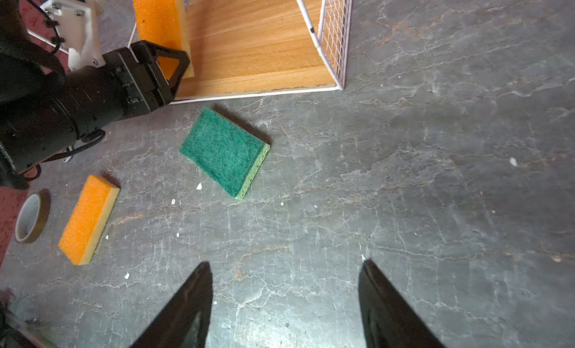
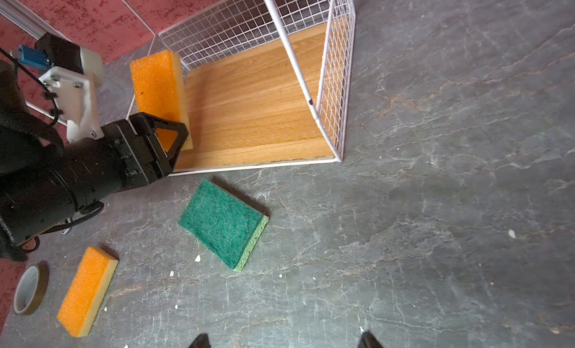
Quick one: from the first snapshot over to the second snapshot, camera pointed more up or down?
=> up
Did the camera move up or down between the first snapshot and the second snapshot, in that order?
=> up
